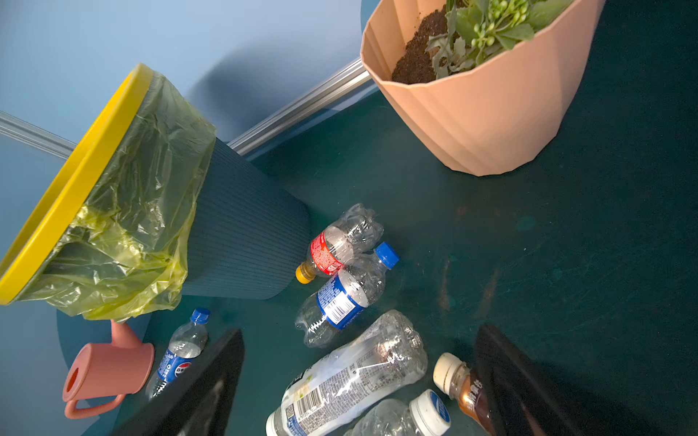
the brown bottle located at 456,380 L/R of the jaws = right
Up/down to aim the gripper at the brown bottle located at 456,380 (camera frame) = down
fingertip advance needed to reach the brown bottle located at 456,380 = 0.068 meters
